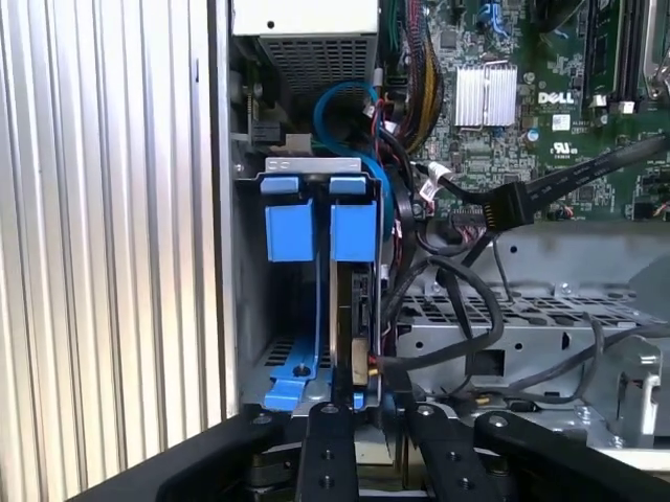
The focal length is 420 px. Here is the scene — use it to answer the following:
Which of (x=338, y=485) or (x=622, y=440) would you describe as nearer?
(x=338, y=485)

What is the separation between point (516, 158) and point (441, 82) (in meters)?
0.11

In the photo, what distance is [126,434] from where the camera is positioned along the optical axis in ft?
1.25

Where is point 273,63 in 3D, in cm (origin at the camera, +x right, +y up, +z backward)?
(-3.1, 9.7, -20.7)

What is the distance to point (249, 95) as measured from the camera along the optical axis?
199 millimetres

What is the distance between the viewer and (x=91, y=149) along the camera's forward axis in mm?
350

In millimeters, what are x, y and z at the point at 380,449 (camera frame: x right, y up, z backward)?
(21, -90, -190)

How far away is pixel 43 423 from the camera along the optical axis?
0.38 meters

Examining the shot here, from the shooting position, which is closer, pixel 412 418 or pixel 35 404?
pixel 412 418

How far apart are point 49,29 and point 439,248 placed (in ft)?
1.20

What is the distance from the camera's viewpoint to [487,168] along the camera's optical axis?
31.7cm

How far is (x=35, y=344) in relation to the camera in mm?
374

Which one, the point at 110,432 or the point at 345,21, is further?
the point at 110,432

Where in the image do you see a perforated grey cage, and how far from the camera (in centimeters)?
(534, 339), 25.2 centimeters

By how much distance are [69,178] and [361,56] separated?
29.0 centimetres

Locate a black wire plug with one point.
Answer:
(389, 372)

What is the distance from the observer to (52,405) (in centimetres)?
38.0

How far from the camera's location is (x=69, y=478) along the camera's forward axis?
1.271ft

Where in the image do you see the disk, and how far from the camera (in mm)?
(354, 303), 201 mm

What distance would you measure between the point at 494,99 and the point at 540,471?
27.7 centimetres
